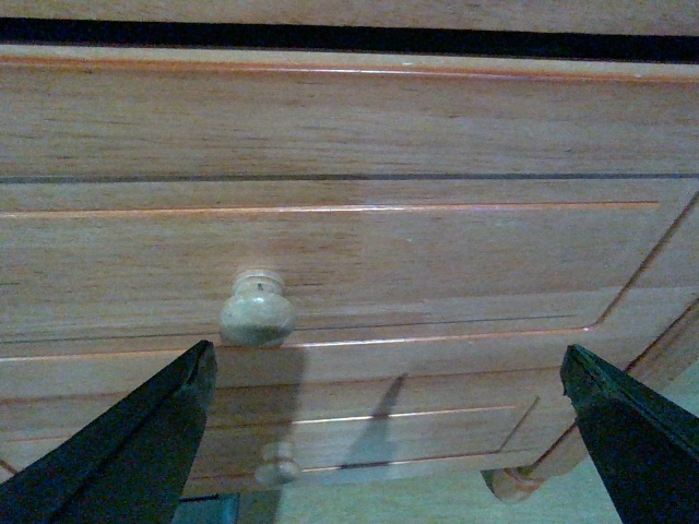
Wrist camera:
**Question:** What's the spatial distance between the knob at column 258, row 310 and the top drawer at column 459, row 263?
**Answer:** 67 millimetres

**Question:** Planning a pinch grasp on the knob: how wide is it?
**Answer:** 22 millimetres

